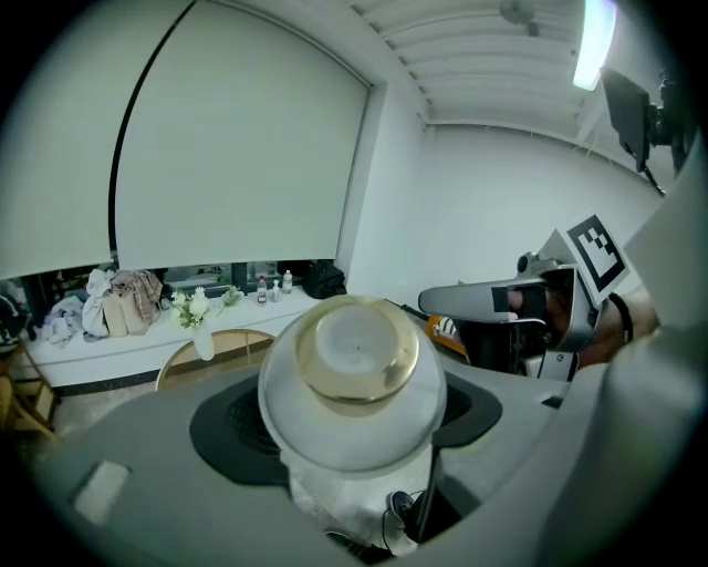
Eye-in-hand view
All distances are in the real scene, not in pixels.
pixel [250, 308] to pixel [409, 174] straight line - 224.4 cm
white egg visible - N
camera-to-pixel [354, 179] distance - 147.3 cm
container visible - Y
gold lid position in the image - [354, 350]
